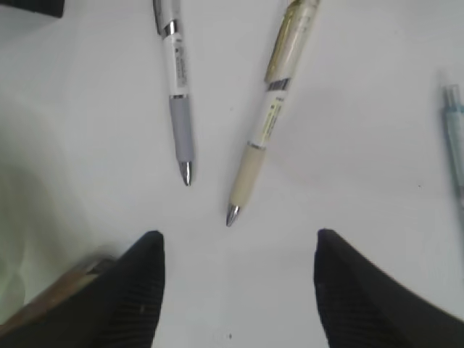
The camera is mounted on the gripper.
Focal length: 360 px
Would a leftward move of the gripper carry it toward the beige pen at <264, 123>?
A: No
B: Yes
A
Should the robot move its gripper left or right to get away from the grey pen at <177, 109>?
A: right
B: left
A
